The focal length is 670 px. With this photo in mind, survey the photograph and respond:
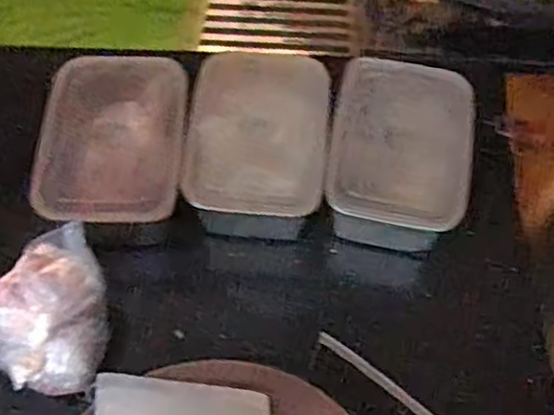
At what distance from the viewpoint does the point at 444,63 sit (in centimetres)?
176.7

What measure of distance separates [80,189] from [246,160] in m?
0.175

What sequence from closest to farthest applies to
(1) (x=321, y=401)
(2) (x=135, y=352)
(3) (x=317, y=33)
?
(1) (x=321, y=401) < (2) (x=135, y=352) < (3) (x=317, y=33)

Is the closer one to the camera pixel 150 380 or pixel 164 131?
pixel 150 380

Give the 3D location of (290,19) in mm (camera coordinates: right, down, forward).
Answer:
(40, -547, 1954)

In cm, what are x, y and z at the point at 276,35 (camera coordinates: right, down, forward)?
(-0.1, -48.8, 190.9)

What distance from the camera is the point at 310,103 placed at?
73.4 centimetres

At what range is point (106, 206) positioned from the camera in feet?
2.222

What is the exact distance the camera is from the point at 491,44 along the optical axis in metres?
1.717

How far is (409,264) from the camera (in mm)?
740

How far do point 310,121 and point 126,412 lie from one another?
35.2 centimetres

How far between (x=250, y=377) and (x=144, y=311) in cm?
13.6

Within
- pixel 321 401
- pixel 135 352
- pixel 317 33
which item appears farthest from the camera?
pixel 317 33

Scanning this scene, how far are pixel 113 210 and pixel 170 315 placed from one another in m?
0.124

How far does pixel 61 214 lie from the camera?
2.174 feet

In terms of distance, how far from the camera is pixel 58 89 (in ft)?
2.355

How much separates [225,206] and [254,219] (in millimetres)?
34

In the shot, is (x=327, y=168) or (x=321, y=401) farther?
(x=327, y=168)

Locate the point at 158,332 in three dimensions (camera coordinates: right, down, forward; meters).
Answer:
(-0.122, 0.129, 0.691)

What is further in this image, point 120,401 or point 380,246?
point 380,246

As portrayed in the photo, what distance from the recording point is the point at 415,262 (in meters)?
0.742

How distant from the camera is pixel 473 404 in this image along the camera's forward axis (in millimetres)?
671

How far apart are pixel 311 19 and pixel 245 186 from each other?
1361 mm
